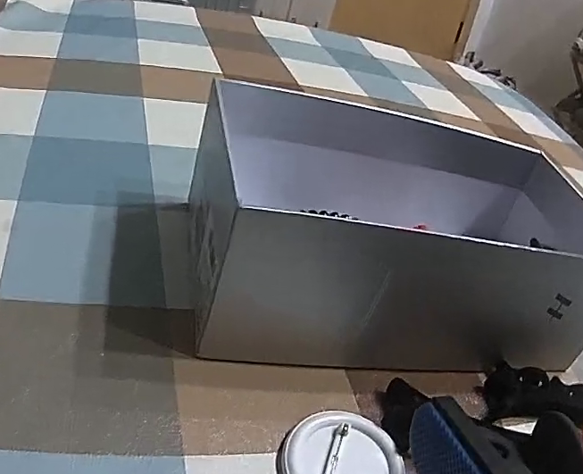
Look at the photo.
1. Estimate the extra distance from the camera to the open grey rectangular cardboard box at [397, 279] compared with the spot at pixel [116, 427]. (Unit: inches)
1.0 inches.
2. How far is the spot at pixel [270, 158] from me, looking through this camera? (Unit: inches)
9.8 inches.
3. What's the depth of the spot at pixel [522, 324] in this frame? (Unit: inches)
8.1 inches.
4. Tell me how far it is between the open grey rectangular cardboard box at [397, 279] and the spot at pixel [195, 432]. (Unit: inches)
3.2 inches.
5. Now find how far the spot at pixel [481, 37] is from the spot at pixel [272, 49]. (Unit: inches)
90.8 inches.
